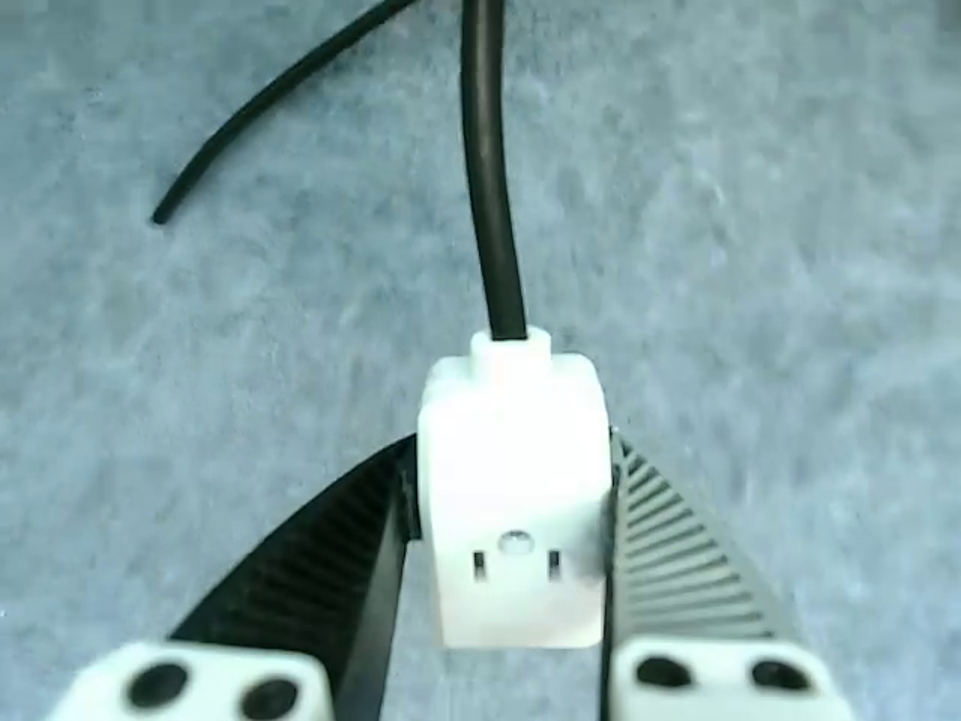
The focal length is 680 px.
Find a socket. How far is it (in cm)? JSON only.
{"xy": [511, 503], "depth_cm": 11.0}
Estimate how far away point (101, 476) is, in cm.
19.6
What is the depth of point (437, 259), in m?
0.164
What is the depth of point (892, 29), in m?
0.138
